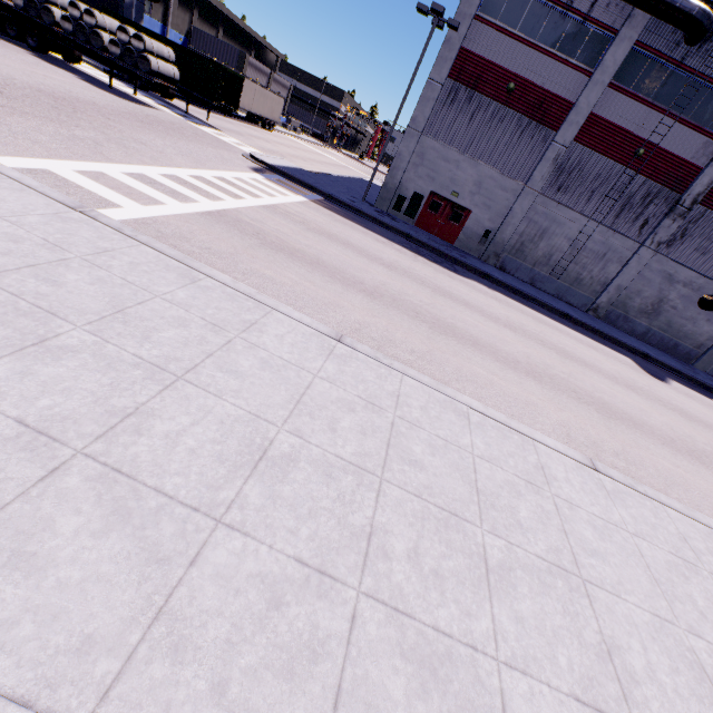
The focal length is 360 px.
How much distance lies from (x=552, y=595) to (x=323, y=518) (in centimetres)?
250

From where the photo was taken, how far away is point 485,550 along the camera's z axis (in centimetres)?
374

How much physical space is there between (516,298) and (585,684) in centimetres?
1824

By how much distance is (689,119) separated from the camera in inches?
750

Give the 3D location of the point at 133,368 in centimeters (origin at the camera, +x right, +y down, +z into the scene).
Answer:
(-238, 12, 379)

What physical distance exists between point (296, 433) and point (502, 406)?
5059 mm

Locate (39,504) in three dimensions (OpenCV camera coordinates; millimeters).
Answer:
(-2186, 1018, 2459)

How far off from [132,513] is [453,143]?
24.9 m

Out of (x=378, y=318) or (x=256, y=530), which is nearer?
(x=256, y=530)

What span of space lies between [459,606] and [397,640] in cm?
73

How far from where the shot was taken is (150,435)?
3240 millimetres

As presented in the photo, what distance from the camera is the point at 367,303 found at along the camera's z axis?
356 inches

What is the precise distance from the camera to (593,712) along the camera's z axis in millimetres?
2846

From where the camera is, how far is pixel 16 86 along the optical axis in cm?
1227

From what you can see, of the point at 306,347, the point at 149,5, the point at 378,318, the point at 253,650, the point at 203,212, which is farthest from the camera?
the point at 149,5

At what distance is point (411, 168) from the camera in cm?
2272

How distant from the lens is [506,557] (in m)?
3.78

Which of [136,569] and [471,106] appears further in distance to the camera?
[471,106]

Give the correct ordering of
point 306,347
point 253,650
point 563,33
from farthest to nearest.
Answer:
point 563,33 > point 306,347 > point 253,650

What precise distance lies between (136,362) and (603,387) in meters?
13.2

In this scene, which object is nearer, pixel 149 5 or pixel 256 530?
pixel 256 530

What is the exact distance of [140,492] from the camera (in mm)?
2793

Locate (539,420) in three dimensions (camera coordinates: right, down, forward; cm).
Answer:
(390, 136, 759)
